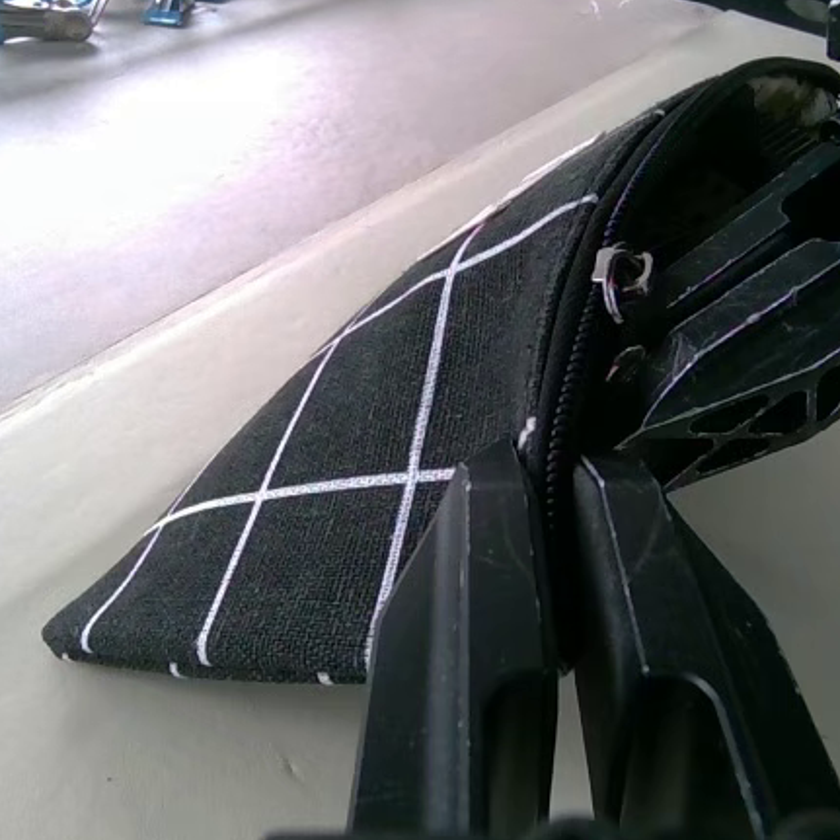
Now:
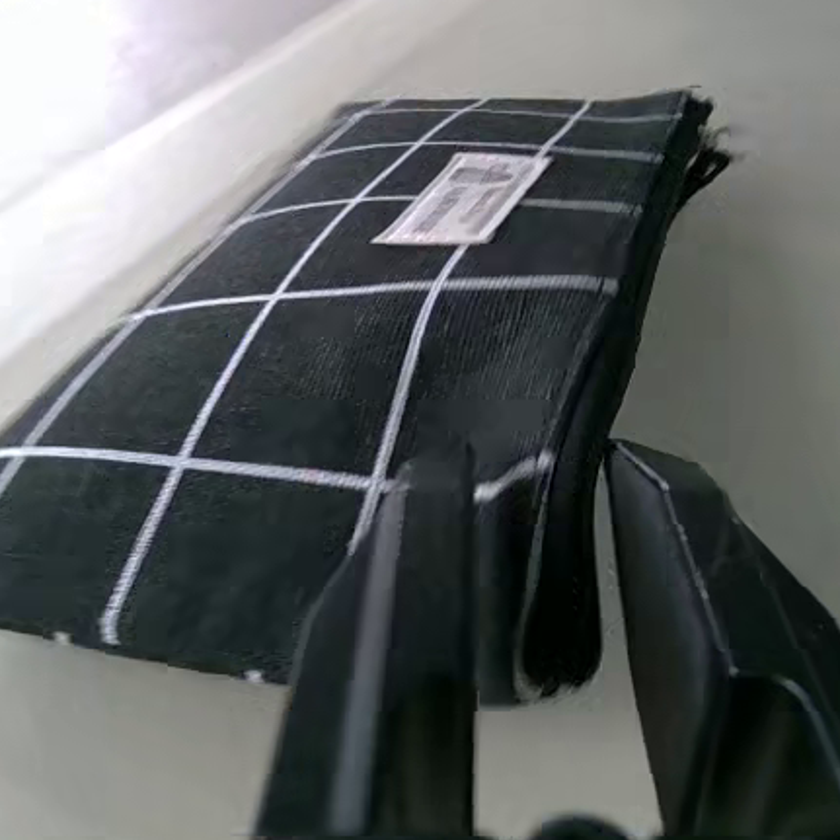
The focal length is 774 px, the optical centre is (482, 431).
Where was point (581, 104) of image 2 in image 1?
hidden
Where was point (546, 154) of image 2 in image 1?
hidden
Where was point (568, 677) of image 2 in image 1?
on the gripper
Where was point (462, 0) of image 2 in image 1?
hidden
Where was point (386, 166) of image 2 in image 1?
hidden
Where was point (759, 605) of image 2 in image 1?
on the gripper
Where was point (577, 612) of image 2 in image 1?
on the gripper
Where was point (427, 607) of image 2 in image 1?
on the gripper
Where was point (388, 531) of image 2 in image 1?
on the gripper
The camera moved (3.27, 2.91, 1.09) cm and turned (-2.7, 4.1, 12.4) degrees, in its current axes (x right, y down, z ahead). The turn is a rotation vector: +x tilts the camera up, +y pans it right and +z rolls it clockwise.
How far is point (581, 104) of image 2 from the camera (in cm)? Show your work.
Same point in image 1: hidden, so can't triangulate
Depth ≈ 22.2 cm
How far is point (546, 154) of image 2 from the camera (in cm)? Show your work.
Same point in image 1: hidden, so can't triangulate
Depth ≈ 19.2 cm
